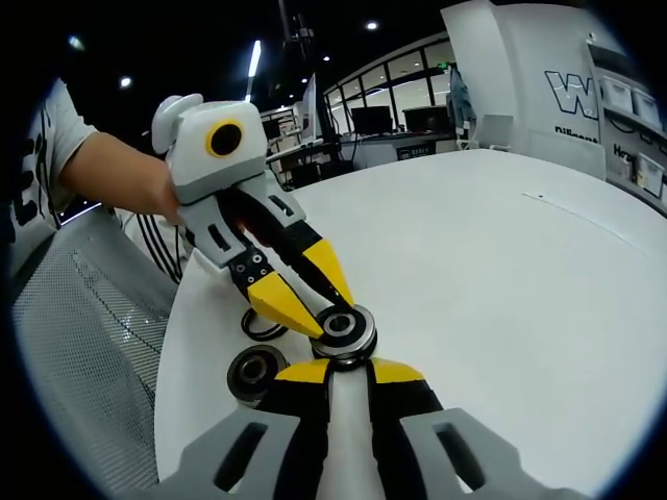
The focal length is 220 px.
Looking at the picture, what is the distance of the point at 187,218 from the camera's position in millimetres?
124

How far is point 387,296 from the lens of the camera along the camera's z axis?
0.170 metres

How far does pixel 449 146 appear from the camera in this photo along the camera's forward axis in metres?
1.950

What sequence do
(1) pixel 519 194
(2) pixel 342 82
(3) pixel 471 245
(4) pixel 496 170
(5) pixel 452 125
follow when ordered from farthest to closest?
(2) pixel 342 82
(5) pixel 452 125
(4) pixel 496 170
(1) pixel 519 194
(3) pixel 471 245

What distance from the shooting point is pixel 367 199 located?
384mm

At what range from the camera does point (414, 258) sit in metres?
0.204

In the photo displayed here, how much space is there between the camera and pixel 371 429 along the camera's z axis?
8.5 centimetres

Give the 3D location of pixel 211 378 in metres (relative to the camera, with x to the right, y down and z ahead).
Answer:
(-0.099, 0.092, 0.124)

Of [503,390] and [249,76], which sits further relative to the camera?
[249,76]

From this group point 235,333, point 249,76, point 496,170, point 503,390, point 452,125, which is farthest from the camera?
point 249,76

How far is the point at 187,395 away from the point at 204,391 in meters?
0.019

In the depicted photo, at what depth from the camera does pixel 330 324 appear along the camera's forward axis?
0.430ft

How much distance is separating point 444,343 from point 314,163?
3.451 meters

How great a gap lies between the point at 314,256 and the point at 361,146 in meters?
2.459

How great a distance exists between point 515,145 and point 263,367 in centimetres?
236.0

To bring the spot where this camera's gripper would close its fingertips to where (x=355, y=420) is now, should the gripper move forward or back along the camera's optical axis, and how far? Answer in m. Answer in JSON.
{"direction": "back", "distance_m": 0.034}

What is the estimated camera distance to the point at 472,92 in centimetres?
152.1

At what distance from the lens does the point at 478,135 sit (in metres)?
1.733

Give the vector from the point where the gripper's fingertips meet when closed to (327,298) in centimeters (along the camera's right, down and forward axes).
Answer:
(-1.4, -3.4, 1.6)

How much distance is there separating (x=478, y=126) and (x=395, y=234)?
7.770 feet

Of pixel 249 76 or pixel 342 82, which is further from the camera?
pixel 342 82

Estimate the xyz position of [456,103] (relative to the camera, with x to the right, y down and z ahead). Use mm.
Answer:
(1165, -1561, 1639)

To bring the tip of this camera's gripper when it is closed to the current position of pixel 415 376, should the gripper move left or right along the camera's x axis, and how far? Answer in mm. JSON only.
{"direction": "right", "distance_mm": 29}

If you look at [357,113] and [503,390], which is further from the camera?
[357,113]

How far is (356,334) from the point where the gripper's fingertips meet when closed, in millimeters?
17

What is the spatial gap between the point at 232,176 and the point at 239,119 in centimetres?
4.3

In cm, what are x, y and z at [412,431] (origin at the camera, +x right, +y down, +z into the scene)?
(2.1, 5.4, 4.9)
